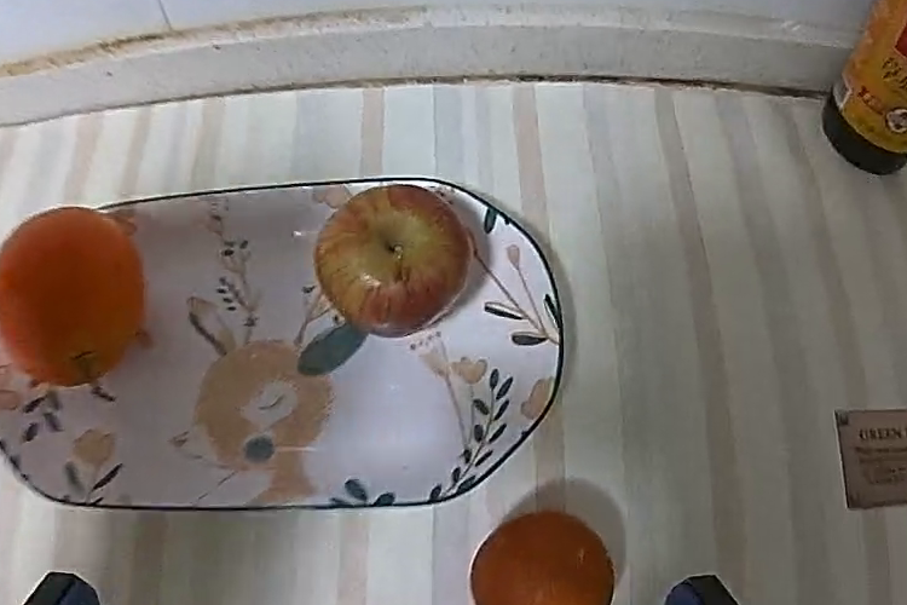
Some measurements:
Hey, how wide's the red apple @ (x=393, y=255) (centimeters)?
~6.0 centimeters
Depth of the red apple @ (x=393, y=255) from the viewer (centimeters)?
~28.8 centimeters
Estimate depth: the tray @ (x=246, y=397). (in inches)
~13.3 inches
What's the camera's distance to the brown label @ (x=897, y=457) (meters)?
~0.301 meters
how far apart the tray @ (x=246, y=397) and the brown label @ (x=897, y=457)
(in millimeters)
~318 millimeters
